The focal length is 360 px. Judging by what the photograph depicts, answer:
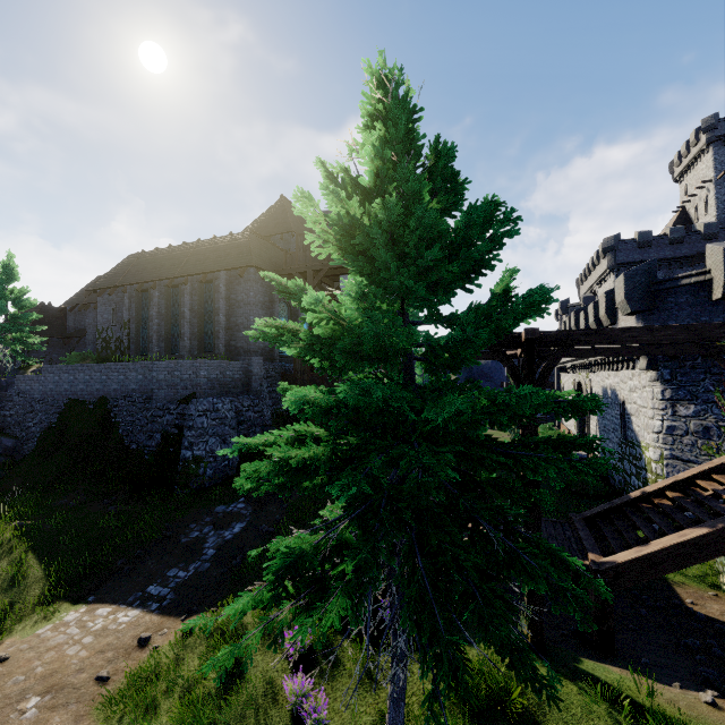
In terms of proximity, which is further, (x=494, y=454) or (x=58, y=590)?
(x=58, y=590)

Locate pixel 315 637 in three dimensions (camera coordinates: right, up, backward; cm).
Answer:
(-104, -605, -798)

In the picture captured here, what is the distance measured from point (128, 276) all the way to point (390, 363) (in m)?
29.5

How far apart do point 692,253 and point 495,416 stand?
2088 inches

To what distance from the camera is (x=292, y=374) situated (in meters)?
23.7

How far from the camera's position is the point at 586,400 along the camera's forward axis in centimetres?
439

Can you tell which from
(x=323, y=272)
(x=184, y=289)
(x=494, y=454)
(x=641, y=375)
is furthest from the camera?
(x=184, y=289)

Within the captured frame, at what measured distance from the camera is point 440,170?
5297mm

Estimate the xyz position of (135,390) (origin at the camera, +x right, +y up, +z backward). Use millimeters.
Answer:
(-12453, -1522, -19875)

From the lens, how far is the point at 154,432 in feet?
61.3

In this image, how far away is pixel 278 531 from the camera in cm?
1193

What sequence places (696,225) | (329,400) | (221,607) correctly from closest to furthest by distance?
(329,400) < (221,607) < (696,225)

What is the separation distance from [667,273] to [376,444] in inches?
2077

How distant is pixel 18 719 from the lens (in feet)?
23.5

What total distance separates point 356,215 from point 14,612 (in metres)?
14.9

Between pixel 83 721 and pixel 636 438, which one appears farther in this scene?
pixel 636 438

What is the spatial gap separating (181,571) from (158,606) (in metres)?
1.26

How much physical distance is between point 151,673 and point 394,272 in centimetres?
1005

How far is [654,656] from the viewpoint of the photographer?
8156mm

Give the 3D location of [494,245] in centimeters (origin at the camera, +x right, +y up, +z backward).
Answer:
(167, 148, -459)

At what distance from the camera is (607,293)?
19766mm

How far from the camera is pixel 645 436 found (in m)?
17.3
